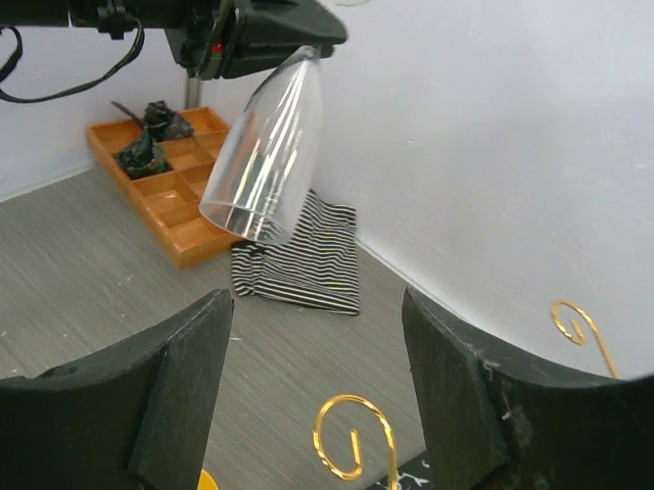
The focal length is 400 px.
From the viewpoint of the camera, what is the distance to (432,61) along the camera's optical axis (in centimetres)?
59.3

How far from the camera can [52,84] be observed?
25.81 inches

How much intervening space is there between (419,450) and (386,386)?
99 millimetres

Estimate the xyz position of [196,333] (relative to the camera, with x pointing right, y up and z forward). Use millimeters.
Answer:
(-34, -22, 108)

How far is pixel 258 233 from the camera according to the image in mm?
211

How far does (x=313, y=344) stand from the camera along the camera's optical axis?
0.631 metres

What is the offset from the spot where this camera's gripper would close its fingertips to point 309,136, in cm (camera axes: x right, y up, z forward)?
(-0.5, 8.3, 8.0)

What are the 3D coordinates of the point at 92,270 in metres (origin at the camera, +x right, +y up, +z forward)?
(-0.347, -0.031, 0.605)

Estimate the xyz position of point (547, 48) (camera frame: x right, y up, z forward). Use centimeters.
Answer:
(28.8, 25.7, 50.6)

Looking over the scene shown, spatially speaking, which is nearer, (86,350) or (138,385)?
(138,385)

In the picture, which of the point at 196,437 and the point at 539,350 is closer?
the point at 196,437

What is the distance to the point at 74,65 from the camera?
0.664m

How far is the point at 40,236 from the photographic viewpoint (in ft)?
2.027

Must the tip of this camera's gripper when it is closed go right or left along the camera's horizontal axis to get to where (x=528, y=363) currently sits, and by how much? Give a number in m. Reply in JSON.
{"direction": "right", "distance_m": 0.043}

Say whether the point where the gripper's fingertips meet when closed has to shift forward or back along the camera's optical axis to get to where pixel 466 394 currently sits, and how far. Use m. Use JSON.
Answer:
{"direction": "back", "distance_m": 0.065}

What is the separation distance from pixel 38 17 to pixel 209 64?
0.271ft

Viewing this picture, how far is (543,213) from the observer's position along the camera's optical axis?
605mm

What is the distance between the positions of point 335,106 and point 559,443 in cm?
72.7

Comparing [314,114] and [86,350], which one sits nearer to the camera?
[314,114]

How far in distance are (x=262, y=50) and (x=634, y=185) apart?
0.528 metres

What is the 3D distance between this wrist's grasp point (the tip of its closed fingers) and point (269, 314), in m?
0.508

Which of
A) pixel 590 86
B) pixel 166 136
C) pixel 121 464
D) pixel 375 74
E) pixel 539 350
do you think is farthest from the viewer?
pixel 166 136

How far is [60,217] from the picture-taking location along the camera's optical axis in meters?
0.649

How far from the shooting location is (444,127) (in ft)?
2.069

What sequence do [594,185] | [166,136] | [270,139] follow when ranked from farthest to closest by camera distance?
[166,136] → [594,185] → [270,139]

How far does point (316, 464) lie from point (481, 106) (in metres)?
0.549

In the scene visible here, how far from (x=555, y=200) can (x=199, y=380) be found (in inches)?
24.32
